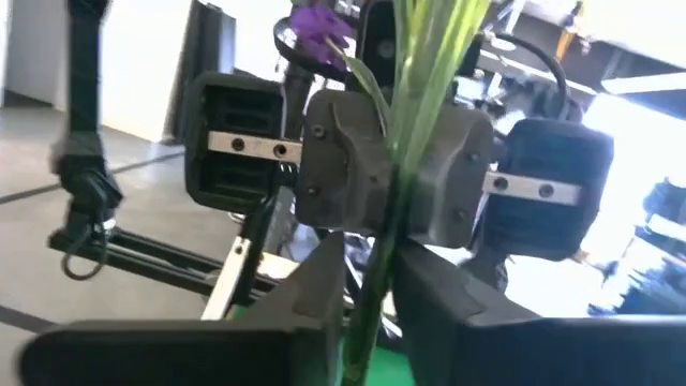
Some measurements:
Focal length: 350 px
The distance from the camera to the spot at pixel 76,306 is 148.3 cm.
Measured from the camera, the closer of the spot at pixel 443,273 and the spot at pixel 314,211 is the spot at pixel 443,273.
The range from the camera to the spot at pixel 203,86 is 15.1 cm.
distance from the spot at pixel 314,211 to the spot at pixel 258,241 is roughly 37.7 cm
